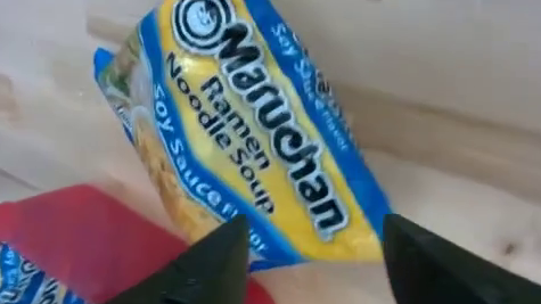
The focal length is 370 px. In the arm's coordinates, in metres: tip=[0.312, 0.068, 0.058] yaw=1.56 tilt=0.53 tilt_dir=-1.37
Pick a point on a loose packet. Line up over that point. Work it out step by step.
Loose packet: pixel (252, 128)
Going straight down, the gripper lands at: (350, 204)
Gap right in the picture ≈ -0.038 m
Gap up in the picture ≈ 0.020 m
Picture right, in the arm's axes = (cos(yaw), sin(yaw)) = (cos(1.56), sin(1.56)) = (0.011, 1.000)
Picture up, in the arm's axes = (-sin(yaw), cos(yaw)) = (-1.000, 0.011)
Move = gap right × picture right + gap up × picture up = -0.038 × (0.011, 1.000) + 0.020 × (-1.000, 0.011) = (-0.020, -0.038) m
Goal = tip + move = (0.312, 0.068) + (-0.020, -0.038) = (0.292, 0.030) m
Length of the move = √((-0.020)² + (-0.038)²) = 0.043 m
Lined up to begin with (within 0.02 m)? 0.043 ≥ 0.02, so no
